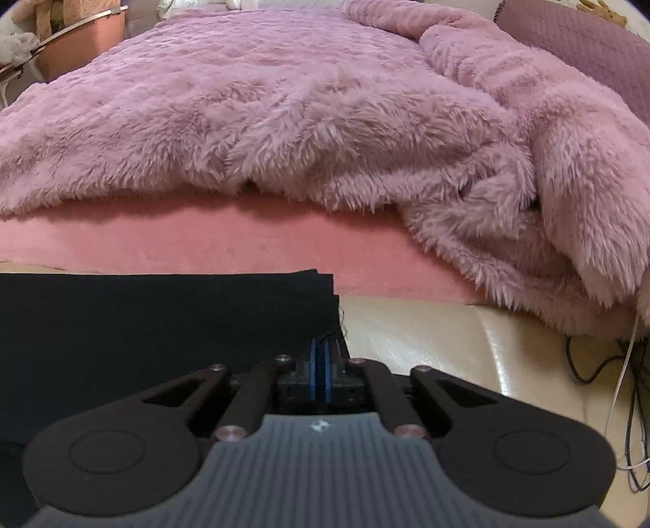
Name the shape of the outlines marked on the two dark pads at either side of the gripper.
Circular
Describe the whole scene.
A fluffy pink blanket lies in a heap over a bed with a smooth pink sheet. In front of it, a piece of black fabric lies on a shiny cream surface at the left, and black and white cables hang at the right. A black and grey gripper reaches in from the bottom of the view.
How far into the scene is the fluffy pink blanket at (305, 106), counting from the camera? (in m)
0.201 metres.
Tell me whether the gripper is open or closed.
Closed
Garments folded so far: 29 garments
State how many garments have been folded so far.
29 garments
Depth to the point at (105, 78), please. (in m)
0.357 metres.
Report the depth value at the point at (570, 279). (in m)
0.174 metres.
